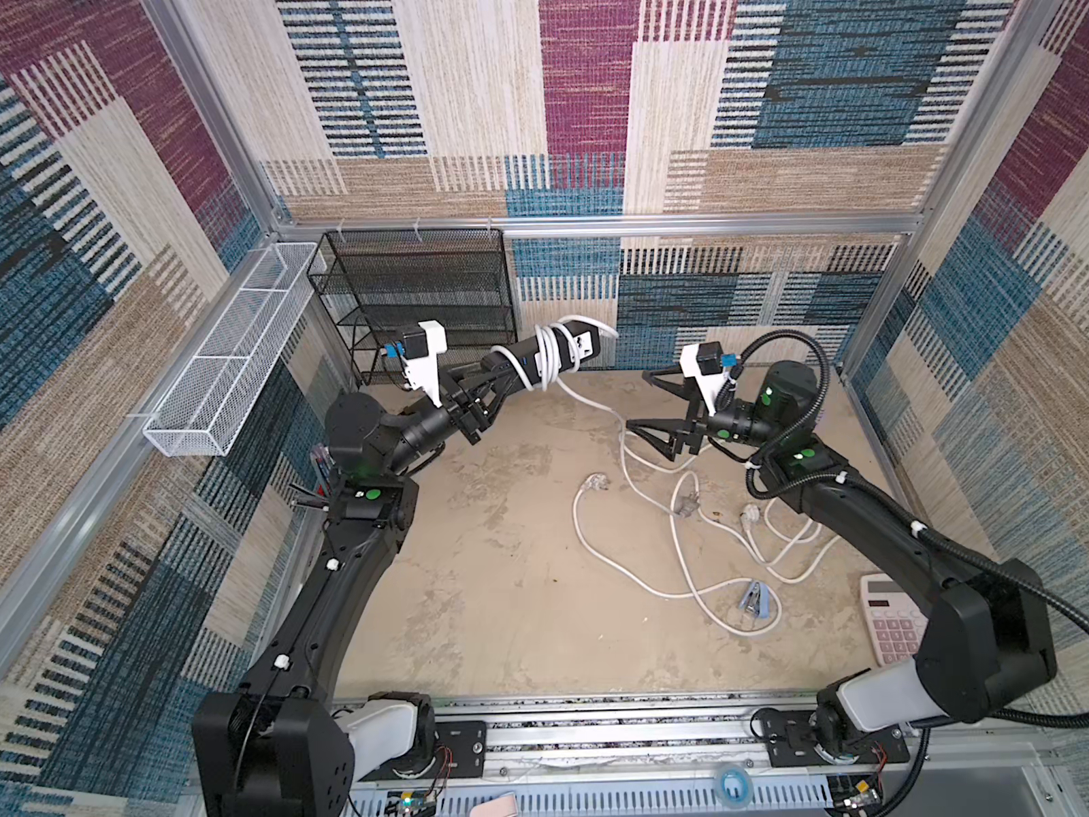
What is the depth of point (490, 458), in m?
1.081
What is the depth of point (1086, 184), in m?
0.664
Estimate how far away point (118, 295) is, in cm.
63.7
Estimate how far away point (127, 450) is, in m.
0.613
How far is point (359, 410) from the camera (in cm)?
52.6
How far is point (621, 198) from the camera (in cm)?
93.8
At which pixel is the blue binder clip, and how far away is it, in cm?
(757, 600), 86.5 cm
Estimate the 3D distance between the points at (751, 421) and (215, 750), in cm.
62.2
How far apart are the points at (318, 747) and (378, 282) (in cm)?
89.0
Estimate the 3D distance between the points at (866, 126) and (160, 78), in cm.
105.3
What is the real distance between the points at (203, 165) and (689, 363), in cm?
79.6
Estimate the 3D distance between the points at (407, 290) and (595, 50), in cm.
57.4
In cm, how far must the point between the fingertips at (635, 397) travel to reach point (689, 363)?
11.3
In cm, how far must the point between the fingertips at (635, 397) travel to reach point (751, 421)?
15.6
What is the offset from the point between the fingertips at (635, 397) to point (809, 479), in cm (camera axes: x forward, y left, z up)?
-12.3, -18.7, -10.0
